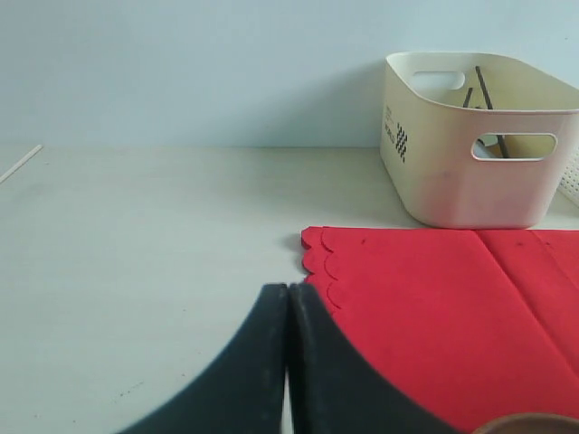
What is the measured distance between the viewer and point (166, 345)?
0.346 metres

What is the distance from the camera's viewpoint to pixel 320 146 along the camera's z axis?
0.659m

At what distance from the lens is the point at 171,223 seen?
49.1cm

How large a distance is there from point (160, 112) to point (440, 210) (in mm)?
401

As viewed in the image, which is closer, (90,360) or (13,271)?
(90,360)

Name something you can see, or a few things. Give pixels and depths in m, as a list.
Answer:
- bare table [137,272]: 0.421 m

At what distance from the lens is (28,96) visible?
62.0 centimetres

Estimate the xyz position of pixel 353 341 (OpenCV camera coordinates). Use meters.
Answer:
(0.050, 0.110, 0.341)

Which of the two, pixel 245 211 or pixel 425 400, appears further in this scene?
pixel 245 211

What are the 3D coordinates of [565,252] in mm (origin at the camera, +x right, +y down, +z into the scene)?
(269, 54, 435)

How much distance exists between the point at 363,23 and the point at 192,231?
334 millimetres

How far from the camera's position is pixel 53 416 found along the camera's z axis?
0.975ft

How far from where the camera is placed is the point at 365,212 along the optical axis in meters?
0.506

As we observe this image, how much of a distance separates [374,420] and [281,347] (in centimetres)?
2.9

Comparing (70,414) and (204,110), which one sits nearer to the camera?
(70,414)

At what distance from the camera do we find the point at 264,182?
573mm

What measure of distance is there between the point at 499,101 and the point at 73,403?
549 millimetres

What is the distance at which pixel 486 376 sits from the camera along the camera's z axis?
314 mm
